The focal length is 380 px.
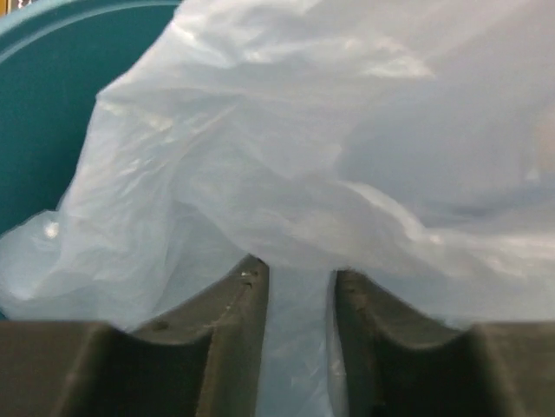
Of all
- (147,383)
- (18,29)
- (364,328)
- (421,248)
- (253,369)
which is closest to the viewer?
(147,383)

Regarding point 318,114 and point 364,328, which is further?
point 318,114

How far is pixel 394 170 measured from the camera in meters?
0.133

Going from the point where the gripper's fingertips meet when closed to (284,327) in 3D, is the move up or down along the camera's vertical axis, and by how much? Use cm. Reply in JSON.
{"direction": "down", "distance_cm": 2.1}

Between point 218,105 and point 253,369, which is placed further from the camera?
point 218,105

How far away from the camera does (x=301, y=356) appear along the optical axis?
126 millimetres

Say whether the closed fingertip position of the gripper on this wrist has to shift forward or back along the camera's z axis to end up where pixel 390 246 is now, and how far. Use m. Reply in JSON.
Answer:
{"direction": "back", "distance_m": 0.026}

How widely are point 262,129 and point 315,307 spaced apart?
6.3cm

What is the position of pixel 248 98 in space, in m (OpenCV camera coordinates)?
(-0.009, -0.036, 0.126)

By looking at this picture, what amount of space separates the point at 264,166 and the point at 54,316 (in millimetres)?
92

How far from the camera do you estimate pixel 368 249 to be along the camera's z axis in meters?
0.125

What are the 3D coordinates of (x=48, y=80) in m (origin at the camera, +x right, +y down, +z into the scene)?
(-0.109, -0.061, 0.187)

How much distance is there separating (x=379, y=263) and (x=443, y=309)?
2.6cm

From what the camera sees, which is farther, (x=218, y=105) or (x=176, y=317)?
(x=218, y=105)

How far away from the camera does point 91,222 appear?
126mm

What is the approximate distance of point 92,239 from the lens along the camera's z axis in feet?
0.417

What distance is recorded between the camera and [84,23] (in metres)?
0.179

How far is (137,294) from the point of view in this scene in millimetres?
132

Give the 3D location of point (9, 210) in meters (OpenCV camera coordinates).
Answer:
(-0.131, 0.001, 0.192)

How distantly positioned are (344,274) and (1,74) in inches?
6.42

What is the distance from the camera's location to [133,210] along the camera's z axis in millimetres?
128

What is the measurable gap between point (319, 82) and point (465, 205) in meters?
0.071

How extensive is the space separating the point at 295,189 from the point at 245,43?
0.163 feet

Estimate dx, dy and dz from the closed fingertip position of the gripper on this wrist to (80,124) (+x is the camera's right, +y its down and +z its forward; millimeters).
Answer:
(-123, -67, 76)

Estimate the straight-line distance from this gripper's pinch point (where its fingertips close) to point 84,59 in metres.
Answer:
0.148

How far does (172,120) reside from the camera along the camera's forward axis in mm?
128

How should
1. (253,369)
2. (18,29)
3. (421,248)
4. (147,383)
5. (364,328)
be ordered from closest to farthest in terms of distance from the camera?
(147,383)
(364,328)
(253,369)
(421,248)
(18,29)
